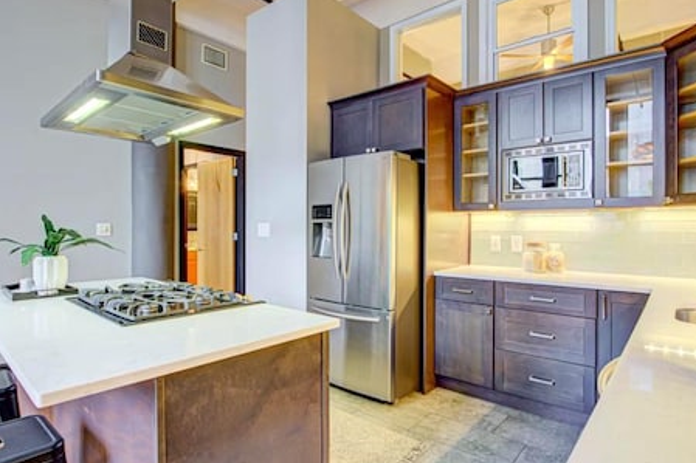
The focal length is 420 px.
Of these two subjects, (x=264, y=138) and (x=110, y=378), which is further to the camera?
(x=264, y=138)

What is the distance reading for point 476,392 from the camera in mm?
3077

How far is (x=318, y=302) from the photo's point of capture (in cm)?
334

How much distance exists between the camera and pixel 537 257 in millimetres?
3190

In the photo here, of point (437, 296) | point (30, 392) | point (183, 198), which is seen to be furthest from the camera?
point (183, 198)

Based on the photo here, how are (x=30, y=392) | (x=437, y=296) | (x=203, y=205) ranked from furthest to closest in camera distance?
(x=203, y=205) → (x=437, y=296) → (x=30, y=392)

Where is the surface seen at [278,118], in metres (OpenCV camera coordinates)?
(-0.62, -1.00, 3.64)

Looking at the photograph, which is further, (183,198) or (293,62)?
(183,198)

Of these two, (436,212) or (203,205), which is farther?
(203,205)

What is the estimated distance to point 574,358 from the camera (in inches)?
106

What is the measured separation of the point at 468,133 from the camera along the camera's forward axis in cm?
345

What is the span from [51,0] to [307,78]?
7.85 feet

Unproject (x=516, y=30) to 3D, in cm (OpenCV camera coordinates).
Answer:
(161, -193, 400)

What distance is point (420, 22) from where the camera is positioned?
13.1ft

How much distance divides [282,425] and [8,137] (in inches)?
138

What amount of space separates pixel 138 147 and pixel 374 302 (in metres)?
2.86

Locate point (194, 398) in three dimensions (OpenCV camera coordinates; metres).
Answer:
(-0.45, 0.49, 1.22)

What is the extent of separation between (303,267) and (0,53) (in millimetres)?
3028

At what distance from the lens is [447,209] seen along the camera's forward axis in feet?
11.0

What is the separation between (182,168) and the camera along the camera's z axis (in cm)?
469

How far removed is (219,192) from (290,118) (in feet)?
8.08

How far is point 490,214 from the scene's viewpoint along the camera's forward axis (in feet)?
11.8

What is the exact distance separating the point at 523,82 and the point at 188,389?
116 inches
